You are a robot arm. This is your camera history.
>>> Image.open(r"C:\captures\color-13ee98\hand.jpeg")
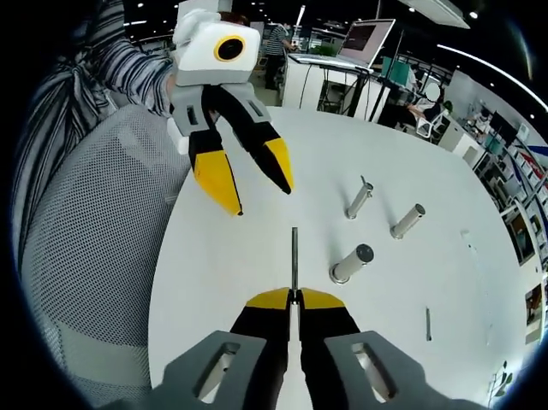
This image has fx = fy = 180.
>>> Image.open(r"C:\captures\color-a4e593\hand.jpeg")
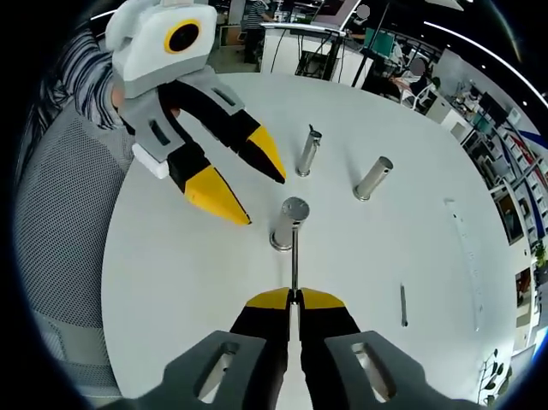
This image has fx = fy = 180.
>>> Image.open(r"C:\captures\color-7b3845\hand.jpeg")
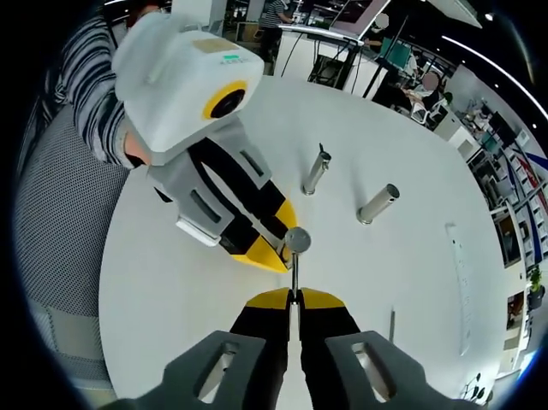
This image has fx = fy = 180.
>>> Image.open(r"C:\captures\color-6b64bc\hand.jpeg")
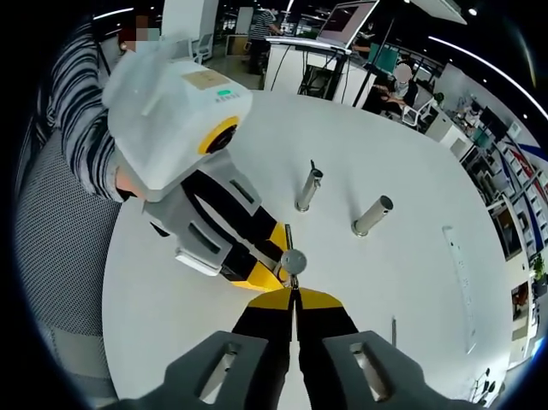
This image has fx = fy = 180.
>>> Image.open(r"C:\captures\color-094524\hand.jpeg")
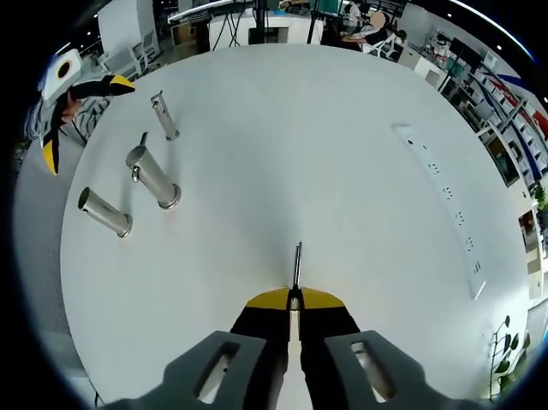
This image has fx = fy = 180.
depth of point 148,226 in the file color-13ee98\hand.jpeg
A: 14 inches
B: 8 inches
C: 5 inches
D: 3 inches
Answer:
B: 8 inches
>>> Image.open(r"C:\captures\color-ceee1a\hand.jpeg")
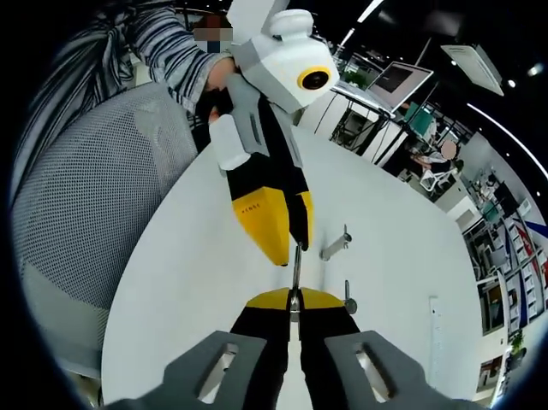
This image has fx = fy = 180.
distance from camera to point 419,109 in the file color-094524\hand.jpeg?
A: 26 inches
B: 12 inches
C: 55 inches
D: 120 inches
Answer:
B: 12 inches
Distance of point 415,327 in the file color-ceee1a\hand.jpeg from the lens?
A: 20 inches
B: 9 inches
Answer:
B: 9 inches
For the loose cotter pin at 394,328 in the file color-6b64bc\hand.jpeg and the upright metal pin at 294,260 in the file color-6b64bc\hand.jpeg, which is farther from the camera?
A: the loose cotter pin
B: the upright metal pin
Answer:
A: the loose cotter pin
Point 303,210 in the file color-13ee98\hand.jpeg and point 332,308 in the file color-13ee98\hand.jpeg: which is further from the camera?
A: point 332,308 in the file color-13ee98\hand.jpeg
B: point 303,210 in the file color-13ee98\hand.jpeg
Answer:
B: point 303,210 in the file color-13ee98\hand.jpeg
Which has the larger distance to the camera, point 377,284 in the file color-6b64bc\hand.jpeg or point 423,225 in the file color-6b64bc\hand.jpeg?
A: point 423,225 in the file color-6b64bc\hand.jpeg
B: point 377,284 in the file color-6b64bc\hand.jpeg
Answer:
A: point 423,225 in the file color-6b64bc\hand.jpeg
